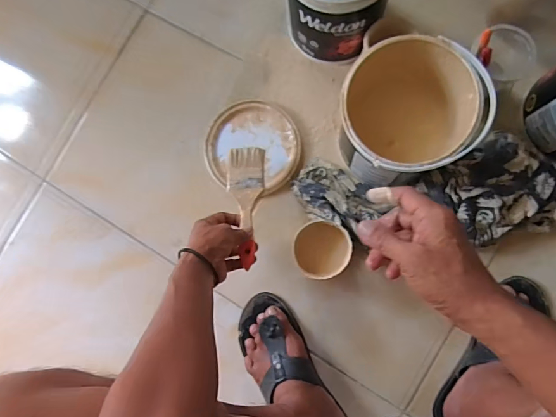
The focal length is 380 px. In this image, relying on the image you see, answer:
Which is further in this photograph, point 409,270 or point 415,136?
point 415,136

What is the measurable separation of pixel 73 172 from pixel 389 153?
0.613m

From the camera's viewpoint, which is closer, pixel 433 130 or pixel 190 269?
pixel 190 269

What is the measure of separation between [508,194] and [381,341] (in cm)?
31.8

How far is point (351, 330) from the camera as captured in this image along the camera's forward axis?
661mm

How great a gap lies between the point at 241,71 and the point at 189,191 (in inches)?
9.91

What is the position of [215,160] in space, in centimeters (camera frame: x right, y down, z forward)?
(-11.8, -9.2, 71.5)

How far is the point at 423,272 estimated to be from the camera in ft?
1.066

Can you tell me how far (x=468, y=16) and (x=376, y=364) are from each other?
649 mm

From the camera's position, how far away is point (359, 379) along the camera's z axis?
0.657 metres

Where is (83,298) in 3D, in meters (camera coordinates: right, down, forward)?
(-0.363, 0.167, 0.704)

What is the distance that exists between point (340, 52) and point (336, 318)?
1.520ft

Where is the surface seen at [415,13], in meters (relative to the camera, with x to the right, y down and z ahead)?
(0.268, -0.380, 0.738)

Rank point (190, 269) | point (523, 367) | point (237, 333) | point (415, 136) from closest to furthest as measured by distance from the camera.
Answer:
1. point (523, 367)
2. point (190, 269)
3. point (415, 136)
4. point (237, 333)

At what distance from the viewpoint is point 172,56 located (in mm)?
745

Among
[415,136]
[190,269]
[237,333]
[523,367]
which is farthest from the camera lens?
[237,333]

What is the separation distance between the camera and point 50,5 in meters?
0.858

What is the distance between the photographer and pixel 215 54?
736mm

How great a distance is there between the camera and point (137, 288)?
2.312 feet

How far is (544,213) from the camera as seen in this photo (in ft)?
2.011

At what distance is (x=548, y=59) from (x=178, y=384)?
2.695ft

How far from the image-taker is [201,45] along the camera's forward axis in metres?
0.742

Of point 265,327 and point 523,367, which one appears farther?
point 265,327
